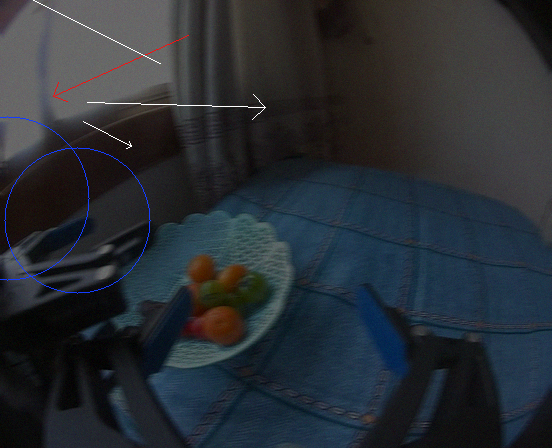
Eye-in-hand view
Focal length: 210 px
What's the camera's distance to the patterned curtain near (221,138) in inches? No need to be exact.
14 inches.
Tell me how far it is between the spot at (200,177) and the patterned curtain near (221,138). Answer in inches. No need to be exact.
3 inches or so.
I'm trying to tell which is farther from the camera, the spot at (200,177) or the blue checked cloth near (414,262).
The more distant is the spot at (200,177).
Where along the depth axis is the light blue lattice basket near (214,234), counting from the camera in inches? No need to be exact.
12 inches.
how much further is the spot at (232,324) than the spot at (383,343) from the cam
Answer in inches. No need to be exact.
Estimated 4 inches.
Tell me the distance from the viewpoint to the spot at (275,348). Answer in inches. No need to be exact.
It's roughly 7 inches from the lens.
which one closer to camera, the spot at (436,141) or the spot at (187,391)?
The spot at (187,391) is closest.
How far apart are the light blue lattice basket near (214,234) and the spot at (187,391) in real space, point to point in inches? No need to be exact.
I get 8 inches.
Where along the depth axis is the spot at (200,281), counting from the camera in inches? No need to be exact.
That's 9 inches.
